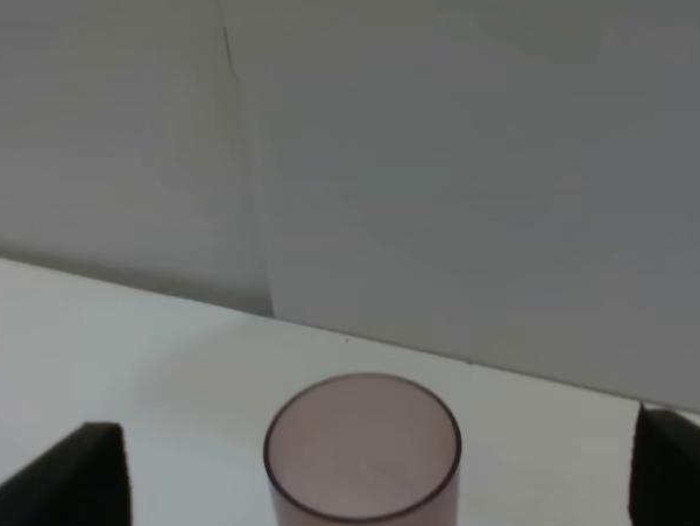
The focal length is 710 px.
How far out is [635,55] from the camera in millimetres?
306

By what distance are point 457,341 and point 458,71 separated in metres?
0.166

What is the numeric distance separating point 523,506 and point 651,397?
10.2 cm

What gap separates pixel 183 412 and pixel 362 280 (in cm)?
13.3

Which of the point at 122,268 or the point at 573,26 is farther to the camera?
the point at 122,268

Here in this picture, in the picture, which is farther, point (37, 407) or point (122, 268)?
point (122, 268)

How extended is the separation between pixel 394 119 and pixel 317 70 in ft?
0.165

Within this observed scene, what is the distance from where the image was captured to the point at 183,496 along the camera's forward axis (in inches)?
14.03

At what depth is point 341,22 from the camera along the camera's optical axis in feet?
1.195

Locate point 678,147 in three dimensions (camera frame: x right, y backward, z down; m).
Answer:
(0.146, -0.317, -0.051)

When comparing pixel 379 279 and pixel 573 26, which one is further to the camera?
pixel 379 279

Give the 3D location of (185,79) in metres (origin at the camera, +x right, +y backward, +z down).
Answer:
(-0.100, -0.437, -0.111)

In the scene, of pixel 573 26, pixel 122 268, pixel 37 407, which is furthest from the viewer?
pixel 122 268

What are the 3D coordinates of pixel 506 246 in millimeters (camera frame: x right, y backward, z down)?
(85, -385, -9)

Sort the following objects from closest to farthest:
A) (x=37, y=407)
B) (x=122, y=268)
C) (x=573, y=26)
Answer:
(x=573, y=26)
(x=37, y=407)
(x=122, y=268)

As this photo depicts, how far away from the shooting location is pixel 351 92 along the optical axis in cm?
38.3

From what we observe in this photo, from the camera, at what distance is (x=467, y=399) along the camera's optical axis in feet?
1.340

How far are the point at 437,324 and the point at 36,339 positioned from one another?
10.42 inches

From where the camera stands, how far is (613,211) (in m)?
0.346

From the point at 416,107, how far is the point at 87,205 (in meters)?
0.295

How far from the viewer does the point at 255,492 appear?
35.6cm

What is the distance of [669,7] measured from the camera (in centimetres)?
29.1

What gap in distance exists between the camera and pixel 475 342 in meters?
0.427
